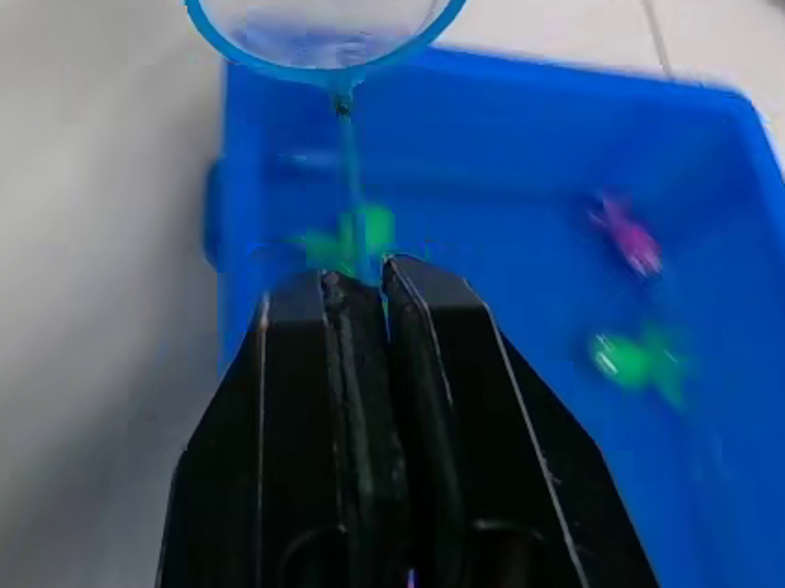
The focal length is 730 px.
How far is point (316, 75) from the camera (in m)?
0.150
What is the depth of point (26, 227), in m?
0.247
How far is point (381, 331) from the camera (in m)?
0.076
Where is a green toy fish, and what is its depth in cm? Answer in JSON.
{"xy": [643, 362], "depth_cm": 26.0}
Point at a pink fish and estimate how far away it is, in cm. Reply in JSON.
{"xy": [637, 245], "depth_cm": 28.1}
